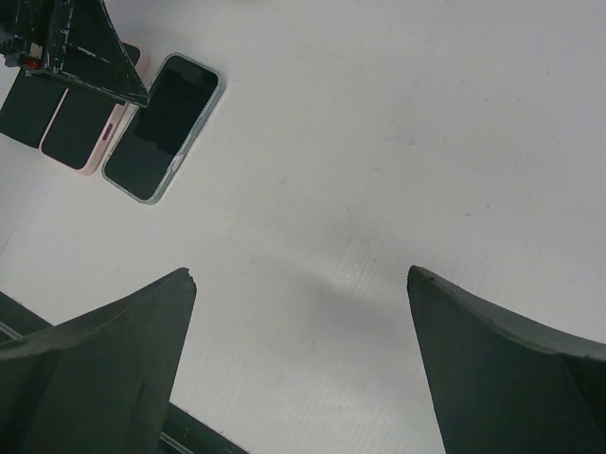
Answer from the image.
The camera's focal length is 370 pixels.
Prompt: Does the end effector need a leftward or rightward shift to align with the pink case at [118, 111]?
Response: left

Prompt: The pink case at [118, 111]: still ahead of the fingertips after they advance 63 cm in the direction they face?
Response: nope

